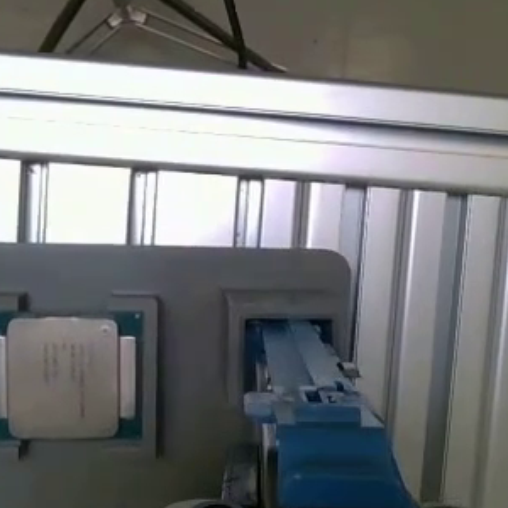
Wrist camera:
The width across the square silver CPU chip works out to 4 cm.
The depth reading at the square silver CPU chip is 22 cm.
